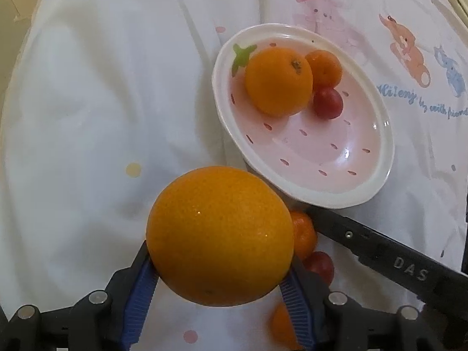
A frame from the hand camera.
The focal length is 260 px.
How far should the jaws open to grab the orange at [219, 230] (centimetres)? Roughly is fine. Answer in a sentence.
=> A grasp on the orange at [219, 230] requires a jaw opening of about 6 cm.
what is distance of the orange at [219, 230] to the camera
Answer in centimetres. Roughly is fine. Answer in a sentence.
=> The z-distance from the camera to the orange at [219, 230] is 8 cm.
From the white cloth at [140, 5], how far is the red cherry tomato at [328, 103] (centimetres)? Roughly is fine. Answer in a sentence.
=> Taking depth into account, the white cloth at [140, 5] and the red cherry tomato at [328, 103] are 21 cm apart.
